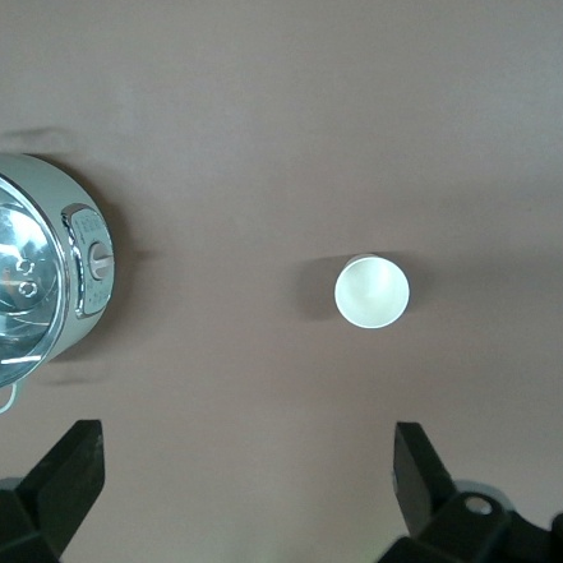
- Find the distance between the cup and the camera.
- ~54.2 cm
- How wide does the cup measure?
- ~7.6 cm
